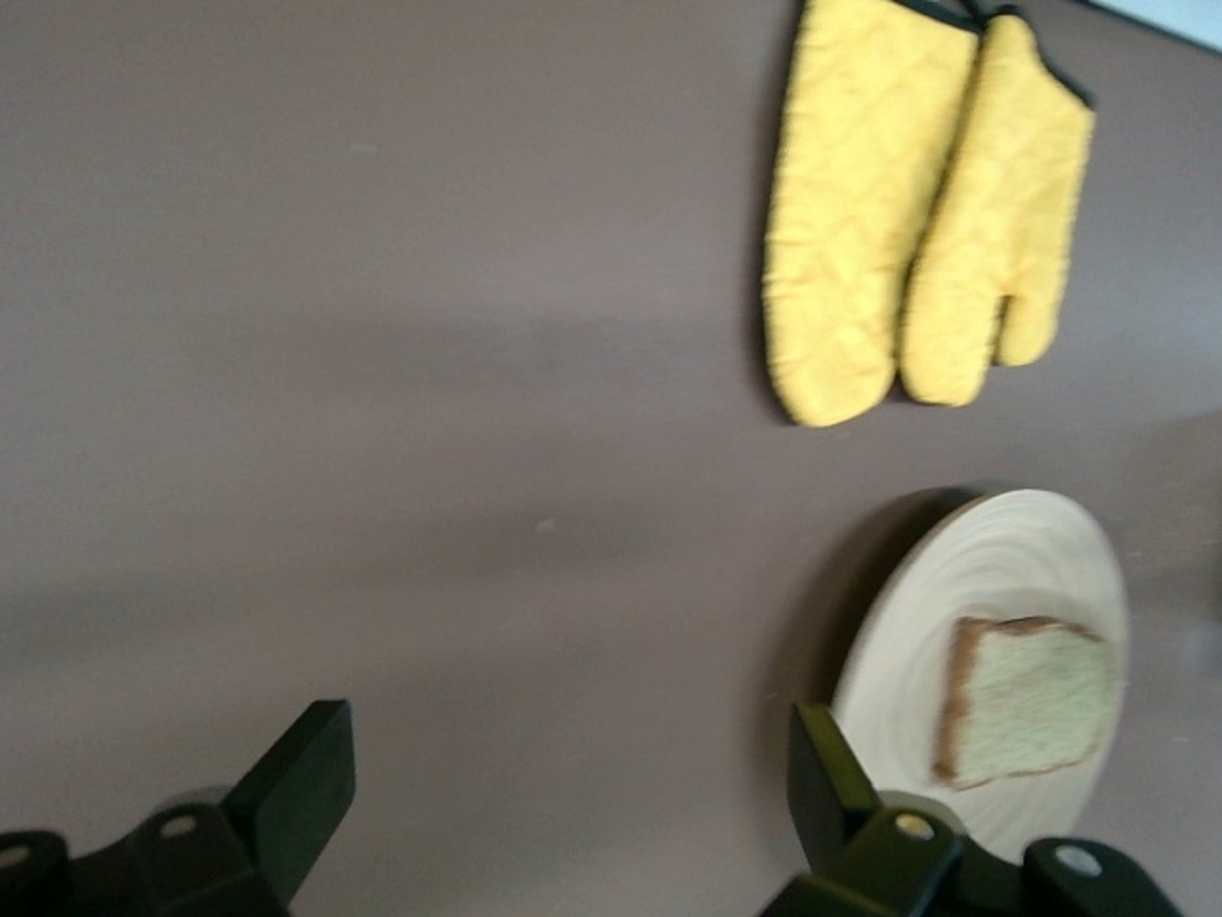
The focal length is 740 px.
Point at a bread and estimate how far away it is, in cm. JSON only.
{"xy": [1033, 692], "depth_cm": 51.9}
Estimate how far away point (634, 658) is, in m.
0.390
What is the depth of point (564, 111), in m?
0.331
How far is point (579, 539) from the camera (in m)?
0.364
